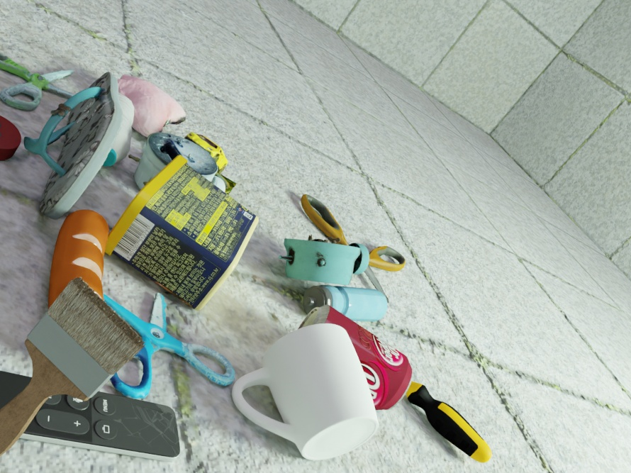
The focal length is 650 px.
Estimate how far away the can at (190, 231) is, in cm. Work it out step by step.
Edges: (218, 188), (148, 278)
Actual size ≈ 11.0 cm
Apparent size = √((218 − 148)² + (278 − 188)²) = 114 px
Distance from the camera = focal length × actual size ÷ apparent size = 650 × 11.0 ÷ 114 = 62.7 cm
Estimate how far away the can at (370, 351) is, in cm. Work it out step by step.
Edges: (315, 307), (399, 400)
Actual size ≈ 12.3 cm
Apparent size = √((399 − 315)² + (400 − 307)²) = 125 px
Distance from the camera = focal length × actual size ÷ apparent size = 650 × 12.3 ÷ 125 = 64.0 cm
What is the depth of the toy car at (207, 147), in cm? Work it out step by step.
Edges: (189, 132), (224, 169)
Actual size ≈ 6.4 cm
Apparent size = √((224 − 189)² + (169 − 132)²) = 51 px
Distance from the camera = focal length × actual size ÷ apparent size = 650 × 6.4 ÷ 51 = 81.6 cm
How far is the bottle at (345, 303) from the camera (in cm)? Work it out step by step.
Edges: (302, 299), (388, 307)
Actual size ≈ 9.9 cm
Apparent size = √((388 − 302)² + (307 − 299)²) = 86 px
Distance from the camera = focal length × actual size ÷ apparent size = 650 × 9.9 ÷ 86 = 74.8 cm
